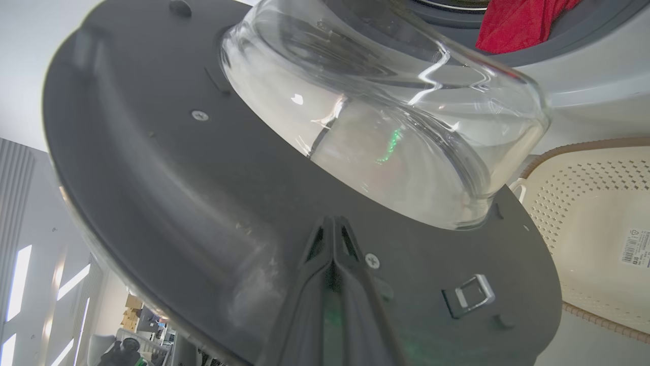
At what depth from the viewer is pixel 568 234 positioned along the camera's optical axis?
1.231 feet

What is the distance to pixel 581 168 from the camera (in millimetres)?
358

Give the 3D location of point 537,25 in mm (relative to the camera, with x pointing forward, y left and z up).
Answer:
(283, -261, 189)

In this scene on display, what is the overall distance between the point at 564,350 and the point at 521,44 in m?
0.498

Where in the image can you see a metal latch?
[472, 294]

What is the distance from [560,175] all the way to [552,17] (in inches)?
9.20

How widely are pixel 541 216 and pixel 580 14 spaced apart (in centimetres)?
28.2

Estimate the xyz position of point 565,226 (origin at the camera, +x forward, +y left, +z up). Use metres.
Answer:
(0.375, -0.387, -0.072)

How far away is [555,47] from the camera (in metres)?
0.272

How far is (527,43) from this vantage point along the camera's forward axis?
295 millimetres

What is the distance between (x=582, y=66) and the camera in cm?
25.9

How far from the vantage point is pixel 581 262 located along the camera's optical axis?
1.239ft

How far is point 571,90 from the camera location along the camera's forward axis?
0.299 meters

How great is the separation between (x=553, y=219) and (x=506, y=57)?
0.263 metres

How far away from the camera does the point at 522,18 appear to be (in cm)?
29.1
